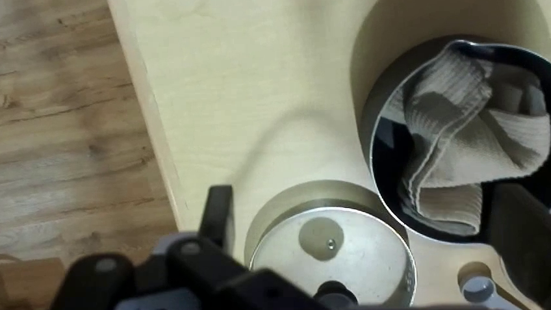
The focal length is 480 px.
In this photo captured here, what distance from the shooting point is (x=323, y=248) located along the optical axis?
59.8 centimetres

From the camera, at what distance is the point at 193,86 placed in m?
0.54

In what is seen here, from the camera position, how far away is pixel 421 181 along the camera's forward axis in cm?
48.0

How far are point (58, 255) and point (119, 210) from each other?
274 millimetres

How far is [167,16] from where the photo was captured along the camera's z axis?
51.3 cm

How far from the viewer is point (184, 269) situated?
108 mm

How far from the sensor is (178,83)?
53.7 cm

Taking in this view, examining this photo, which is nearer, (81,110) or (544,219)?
(544,219)

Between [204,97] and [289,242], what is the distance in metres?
0.21

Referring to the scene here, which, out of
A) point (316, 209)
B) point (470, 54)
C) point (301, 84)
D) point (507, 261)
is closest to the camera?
point (507, 261)

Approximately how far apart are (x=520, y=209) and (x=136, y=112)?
132.3cm

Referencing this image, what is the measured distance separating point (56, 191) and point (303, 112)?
1.17 metres

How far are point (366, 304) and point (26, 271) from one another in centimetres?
134.0

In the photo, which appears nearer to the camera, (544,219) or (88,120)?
(544,219)

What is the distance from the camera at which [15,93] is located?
1.37 m

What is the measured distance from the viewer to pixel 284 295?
0.09m

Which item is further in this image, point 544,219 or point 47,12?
point 47,12

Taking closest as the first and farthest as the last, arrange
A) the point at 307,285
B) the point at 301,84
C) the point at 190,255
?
1. the point at 190,255
2. the point at 301,84
3. the point at 307,285

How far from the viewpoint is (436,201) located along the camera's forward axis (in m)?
0.50

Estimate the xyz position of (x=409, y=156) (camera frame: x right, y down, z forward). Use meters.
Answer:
(0.148, 0.002, 0.528)

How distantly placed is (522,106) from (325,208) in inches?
9.36

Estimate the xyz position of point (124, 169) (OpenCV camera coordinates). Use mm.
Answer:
(-454, 43, 1431)

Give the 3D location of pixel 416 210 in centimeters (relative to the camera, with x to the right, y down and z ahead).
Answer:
(14.8, 5.8, 50.1)
